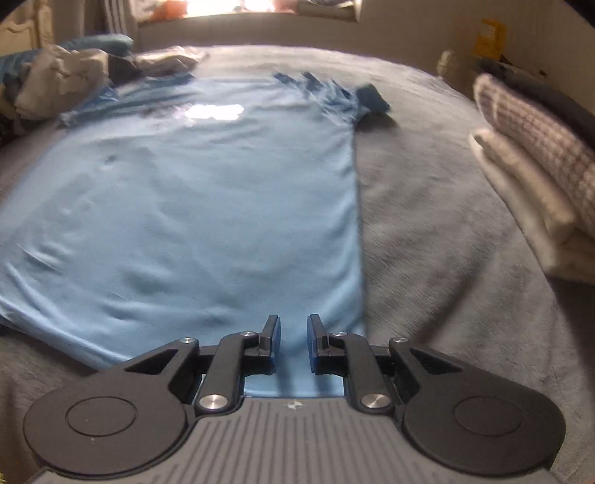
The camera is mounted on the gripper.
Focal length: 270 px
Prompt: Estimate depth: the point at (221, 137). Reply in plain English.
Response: The point at (221, 137) appears at a camera distance of 31.3 centimetres.

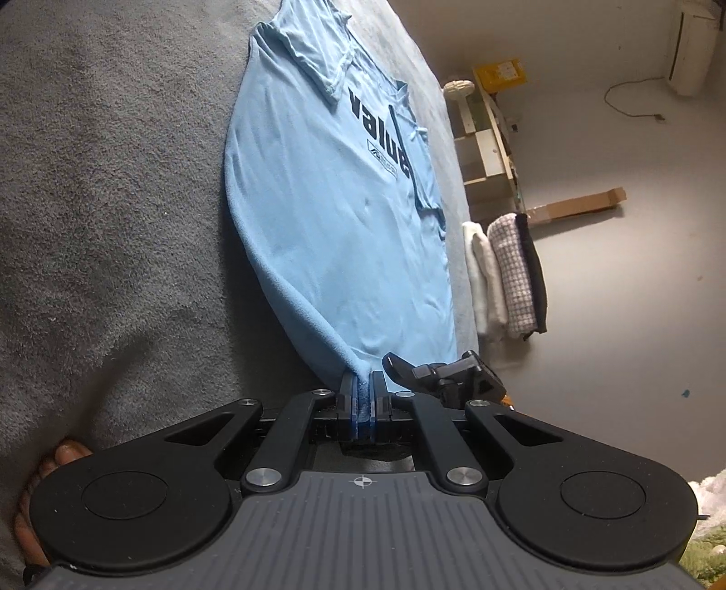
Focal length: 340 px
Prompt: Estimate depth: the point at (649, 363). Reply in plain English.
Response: The point at (649, 363) appears at a camera distance of 144.2 centimetres.

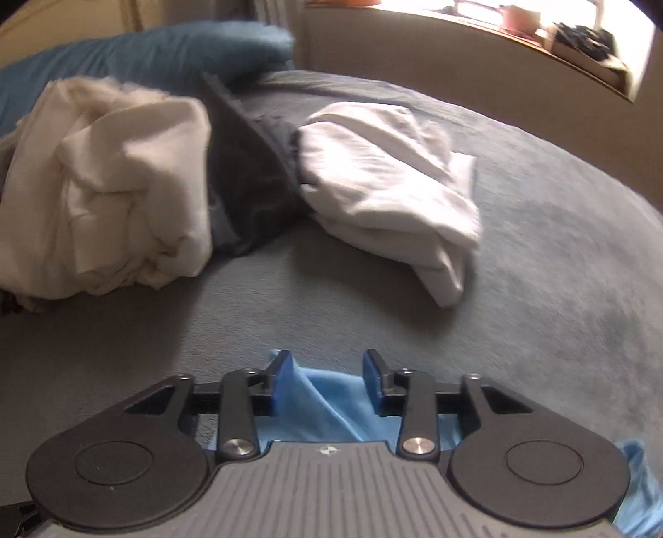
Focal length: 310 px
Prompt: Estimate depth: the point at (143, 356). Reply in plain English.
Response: The point at (143, 356) appears at a camera distance of 22.0 centimetres.

